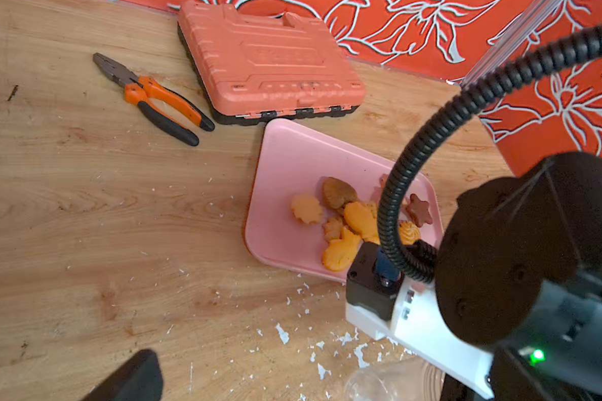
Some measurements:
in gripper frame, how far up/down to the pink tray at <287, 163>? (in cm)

Down by 11.9 centimetres

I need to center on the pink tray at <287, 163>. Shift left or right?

Left

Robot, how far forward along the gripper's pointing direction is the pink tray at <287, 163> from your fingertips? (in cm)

37.6 centimetres

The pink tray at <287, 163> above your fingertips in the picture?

Yes

